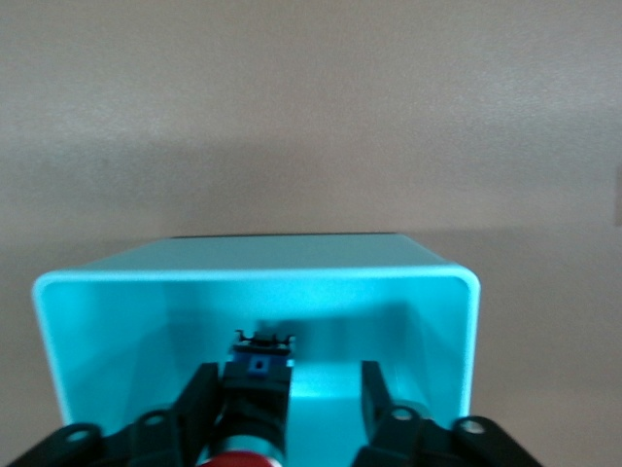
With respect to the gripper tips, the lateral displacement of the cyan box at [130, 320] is 7 cm left.
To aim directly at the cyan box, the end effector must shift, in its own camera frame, up.
